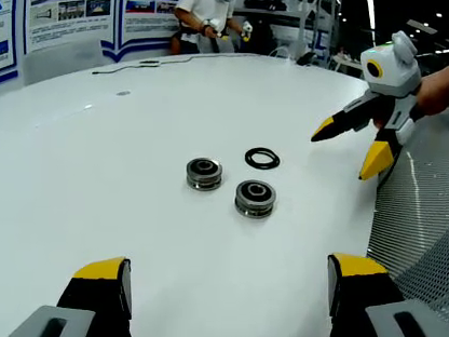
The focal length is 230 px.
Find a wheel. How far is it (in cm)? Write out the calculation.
Location: (204, 173)
Opposite edges: (187, 174), (221, 174)
Size in the image = 221 - 187 = 34 px
Physical size: about 3.8 cm
Depth = focal length * physical size / size in the image = 230 * 3.8 / 34 = 25.7 cm
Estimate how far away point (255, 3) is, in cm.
230.0
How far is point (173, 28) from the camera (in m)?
2.503
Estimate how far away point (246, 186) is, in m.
0.236
